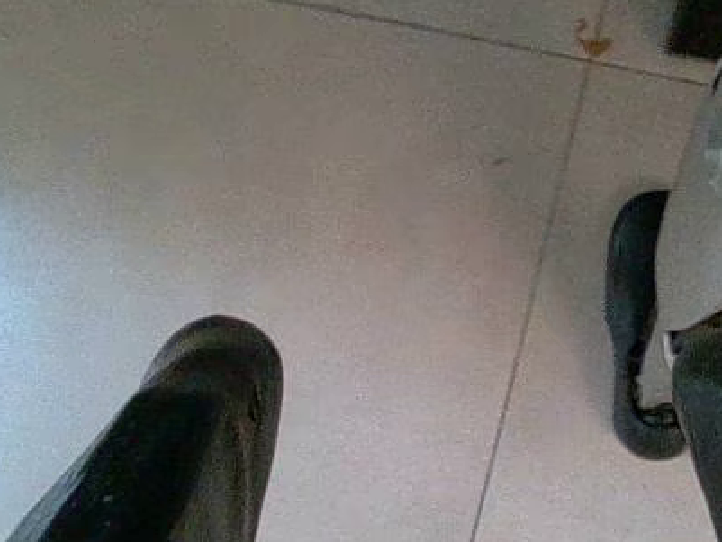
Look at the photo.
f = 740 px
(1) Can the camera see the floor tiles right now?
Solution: yes
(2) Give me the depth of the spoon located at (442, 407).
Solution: I can't spot any spoon.
